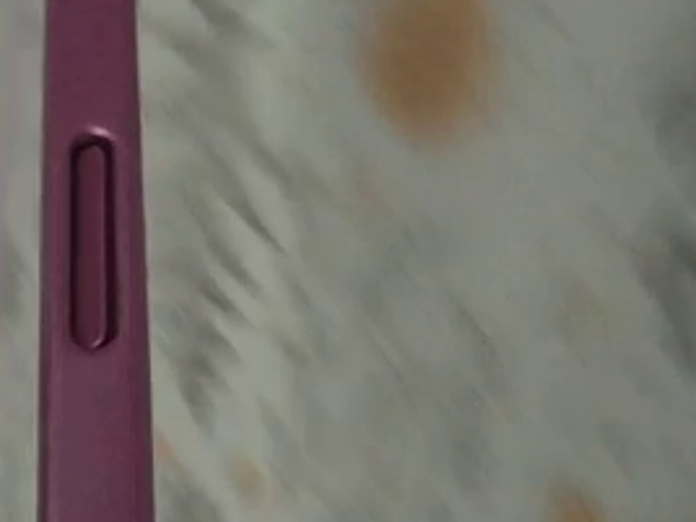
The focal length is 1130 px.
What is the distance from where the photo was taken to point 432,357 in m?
0.301

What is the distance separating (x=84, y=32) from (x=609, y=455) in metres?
0.200

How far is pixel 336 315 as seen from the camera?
0.331m

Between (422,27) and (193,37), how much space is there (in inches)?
4.57

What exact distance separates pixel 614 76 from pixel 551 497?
0.309 feet

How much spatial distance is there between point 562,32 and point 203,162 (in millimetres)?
155

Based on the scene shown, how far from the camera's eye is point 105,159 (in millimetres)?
80

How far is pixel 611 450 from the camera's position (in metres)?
0.259

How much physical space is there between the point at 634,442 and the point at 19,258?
34.9 cm

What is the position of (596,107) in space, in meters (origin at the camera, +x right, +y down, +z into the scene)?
(0.050, -0.033, 0.257)

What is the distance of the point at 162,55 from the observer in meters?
0.405

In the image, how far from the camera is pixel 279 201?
1.149 ft

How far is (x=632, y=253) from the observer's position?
0.252 m

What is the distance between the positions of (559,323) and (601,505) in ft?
0.130

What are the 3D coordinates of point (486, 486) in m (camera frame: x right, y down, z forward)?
(0.031, 0.054, 0.288)

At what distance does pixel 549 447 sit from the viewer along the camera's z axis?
272mm

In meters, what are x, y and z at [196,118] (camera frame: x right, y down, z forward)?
(-0.053, -0.049, 0.387)

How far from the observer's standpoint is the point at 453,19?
28.8 cm
